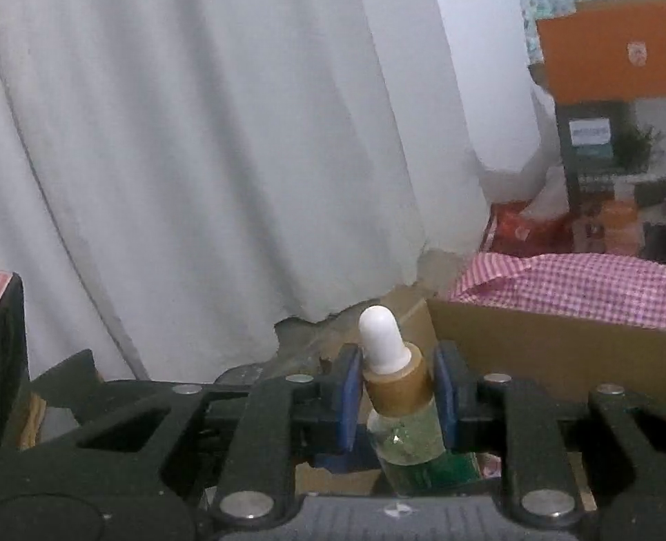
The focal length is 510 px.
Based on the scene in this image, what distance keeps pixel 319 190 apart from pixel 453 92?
456mm

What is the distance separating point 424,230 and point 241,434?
162.4cm

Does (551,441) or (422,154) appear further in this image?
(422,154)

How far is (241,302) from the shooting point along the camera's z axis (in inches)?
53.25

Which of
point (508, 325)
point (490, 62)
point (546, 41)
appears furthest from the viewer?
point (490, 62)

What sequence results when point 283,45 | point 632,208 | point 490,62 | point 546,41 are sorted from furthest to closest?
point 490,62 → point 283,45 → point 632,208 → point 546,41

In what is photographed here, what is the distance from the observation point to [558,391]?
0.386 metres

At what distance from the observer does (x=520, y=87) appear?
1.570 metres

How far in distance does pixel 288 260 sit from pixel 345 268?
18.2 centimetres

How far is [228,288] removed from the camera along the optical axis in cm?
132.2

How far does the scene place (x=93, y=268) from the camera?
106.7 centimetres

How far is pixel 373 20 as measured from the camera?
4.451 ft

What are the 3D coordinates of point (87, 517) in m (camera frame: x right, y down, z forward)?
(-0.031, 0.031, 0.054)

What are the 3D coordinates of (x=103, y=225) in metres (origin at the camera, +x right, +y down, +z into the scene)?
(-0.512, -0.091, 1.071)

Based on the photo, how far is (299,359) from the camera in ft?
4.581

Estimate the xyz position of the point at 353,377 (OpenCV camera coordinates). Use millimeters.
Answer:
(4, 24, 113)

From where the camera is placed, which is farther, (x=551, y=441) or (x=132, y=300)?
(x=132, y=300)

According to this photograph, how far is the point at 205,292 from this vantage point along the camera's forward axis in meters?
1.289

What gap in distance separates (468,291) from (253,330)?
891 millimetres

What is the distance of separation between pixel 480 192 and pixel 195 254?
0.822 metres

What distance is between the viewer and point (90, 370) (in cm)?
88.8

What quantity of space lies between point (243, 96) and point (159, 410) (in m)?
1.217

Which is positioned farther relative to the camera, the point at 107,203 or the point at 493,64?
the point at 493,64
